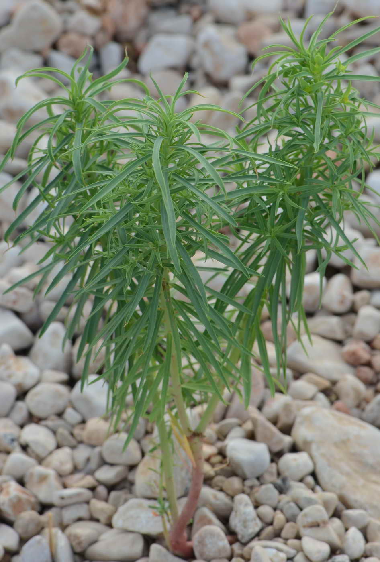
Width-wise, the small round pebble @ (47, 400) comes in at 3.1 cm.
Measured along its longest side, the reddish stem base is about 6.9 cm.
